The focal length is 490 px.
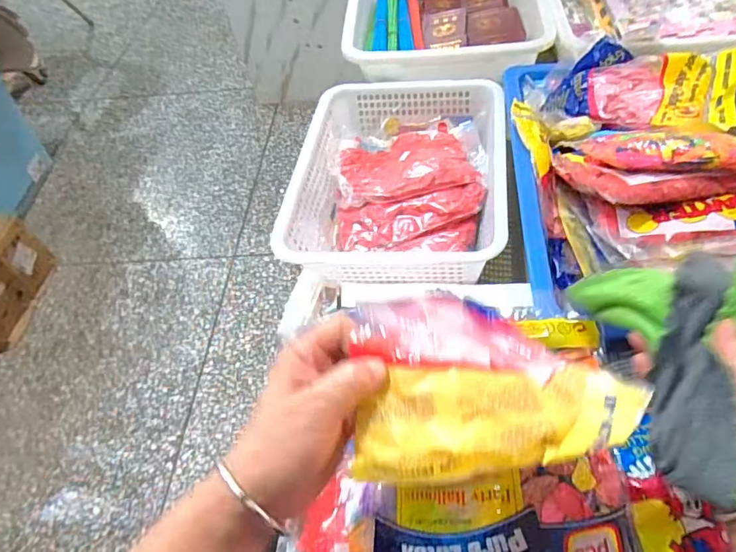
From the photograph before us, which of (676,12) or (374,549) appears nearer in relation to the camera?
(374,549)

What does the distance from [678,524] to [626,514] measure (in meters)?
0.040

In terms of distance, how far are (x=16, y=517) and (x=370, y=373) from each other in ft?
3.978

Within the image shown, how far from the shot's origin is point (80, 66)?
2.477m

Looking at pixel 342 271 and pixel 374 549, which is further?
pixel 342 271

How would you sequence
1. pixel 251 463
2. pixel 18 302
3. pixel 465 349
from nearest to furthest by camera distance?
pixel 251 463 → pixel 465 349 → pixel 18 302

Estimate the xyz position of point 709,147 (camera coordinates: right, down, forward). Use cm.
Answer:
(35.3, -13.3, 48.4)

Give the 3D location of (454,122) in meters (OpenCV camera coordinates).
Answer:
(0.145, -0.256, 0.815)

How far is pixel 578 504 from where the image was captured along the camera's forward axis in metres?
0.369

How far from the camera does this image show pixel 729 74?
645 mm

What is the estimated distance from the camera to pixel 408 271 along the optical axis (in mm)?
636

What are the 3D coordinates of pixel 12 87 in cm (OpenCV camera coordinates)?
(-150.9, -80.6, 224.3)

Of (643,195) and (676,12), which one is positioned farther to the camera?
(676,12)

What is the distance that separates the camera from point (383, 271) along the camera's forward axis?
0.639 m

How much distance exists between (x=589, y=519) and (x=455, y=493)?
0.102m

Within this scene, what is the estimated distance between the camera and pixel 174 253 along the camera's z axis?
5.147 ft

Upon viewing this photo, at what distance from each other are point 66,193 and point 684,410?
2.034 meters

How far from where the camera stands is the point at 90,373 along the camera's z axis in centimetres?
133.8

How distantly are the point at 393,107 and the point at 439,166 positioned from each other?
0.164 metres

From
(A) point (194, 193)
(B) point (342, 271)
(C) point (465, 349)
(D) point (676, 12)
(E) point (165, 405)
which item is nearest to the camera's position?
(C) point (465, 349)

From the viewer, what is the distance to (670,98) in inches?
24.71

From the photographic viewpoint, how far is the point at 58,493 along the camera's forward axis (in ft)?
3.757

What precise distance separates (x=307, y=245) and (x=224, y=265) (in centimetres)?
89.3
